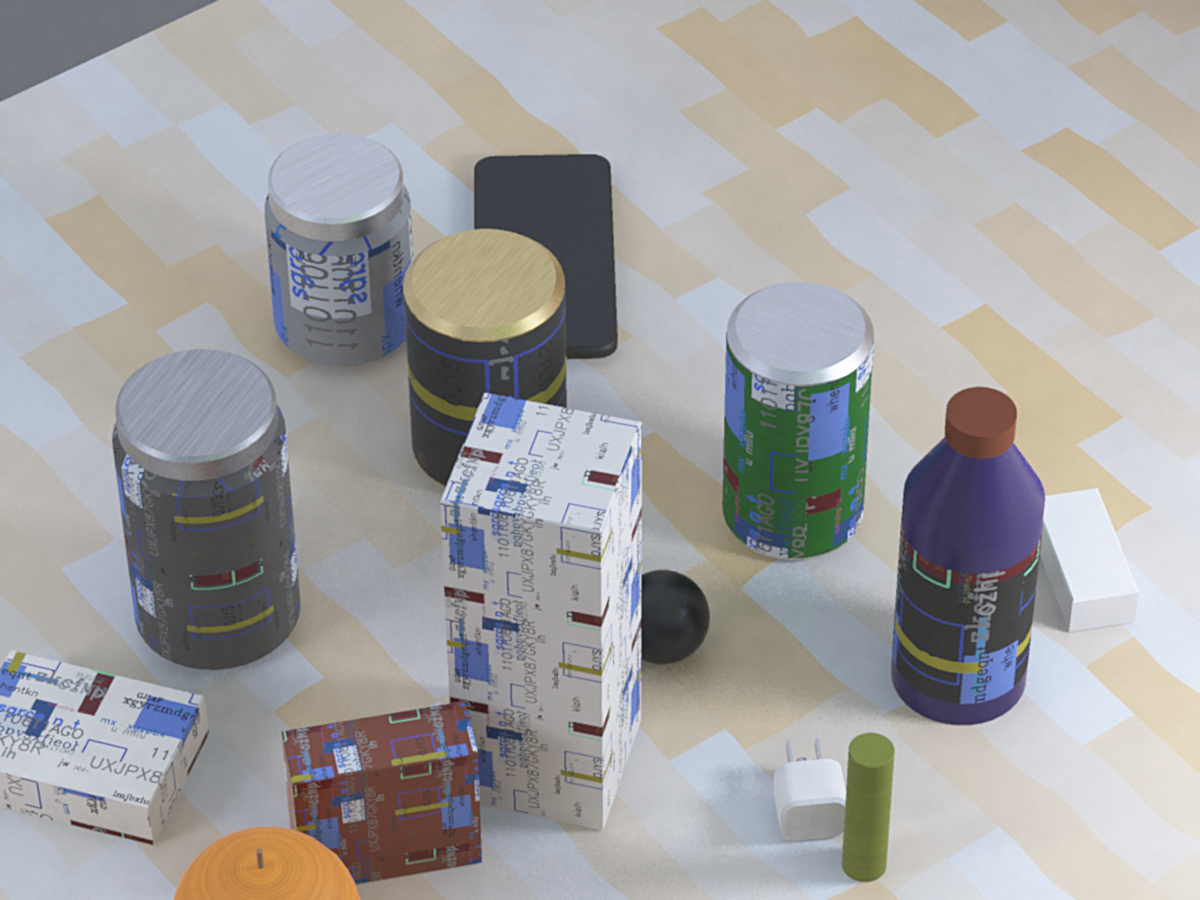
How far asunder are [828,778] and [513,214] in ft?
1.34

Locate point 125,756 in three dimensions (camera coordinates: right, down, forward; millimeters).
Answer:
(-206, 133, 1773)

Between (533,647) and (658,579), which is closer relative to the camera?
(533,647)

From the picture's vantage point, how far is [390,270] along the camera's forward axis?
1.94 meters

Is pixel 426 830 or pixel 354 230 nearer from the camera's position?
pixel 426 830

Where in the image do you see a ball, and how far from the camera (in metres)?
(671,617), 1.814 metres

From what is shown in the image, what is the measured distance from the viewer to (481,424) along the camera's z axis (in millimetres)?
1683

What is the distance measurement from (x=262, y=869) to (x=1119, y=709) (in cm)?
40.5

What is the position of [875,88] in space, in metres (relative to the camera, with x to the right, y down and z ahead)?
(0.143, -0.188, 2.123)

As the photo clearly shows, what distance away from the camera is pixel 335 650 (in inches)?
72.88

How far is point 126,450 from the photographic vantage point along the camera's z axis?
5.779 ft

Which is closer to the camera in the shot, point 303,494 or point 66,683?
point 66,683

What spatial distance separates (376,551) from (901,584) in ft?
0.85

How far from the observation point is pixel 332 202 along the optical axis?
1917 millimetres

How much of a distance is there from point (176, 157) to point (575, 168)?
8.09 inches

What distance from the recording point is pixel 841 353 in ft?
5.94

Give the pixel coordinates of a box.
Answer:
(546, 604)

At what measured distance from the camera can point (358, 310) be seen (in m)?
1.95

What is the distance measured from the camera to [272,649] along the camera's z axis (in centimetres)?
184.2
